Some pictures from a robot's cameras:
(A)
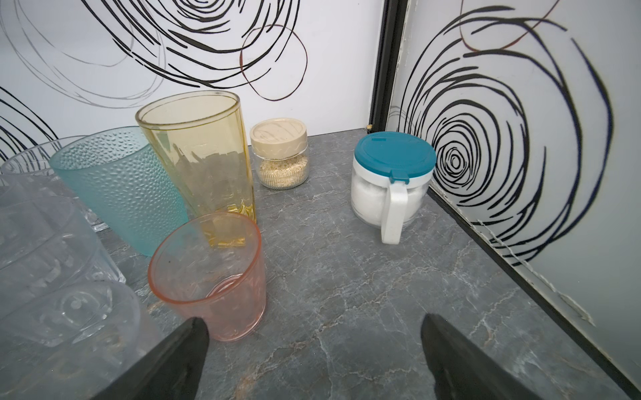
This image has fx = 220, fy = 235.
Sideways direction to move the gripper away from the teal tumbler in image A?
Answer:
right
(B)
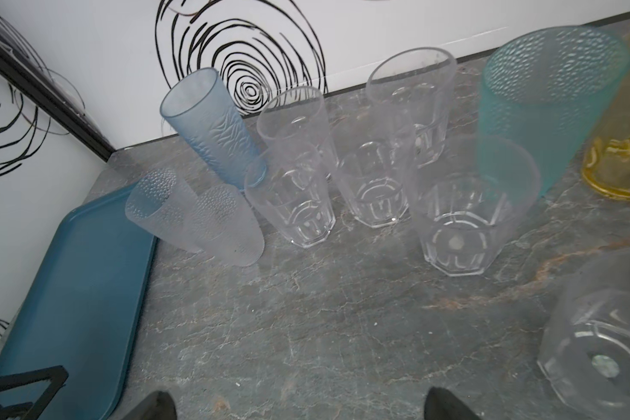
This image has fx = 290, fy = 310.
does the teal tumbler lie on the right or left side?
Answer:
right
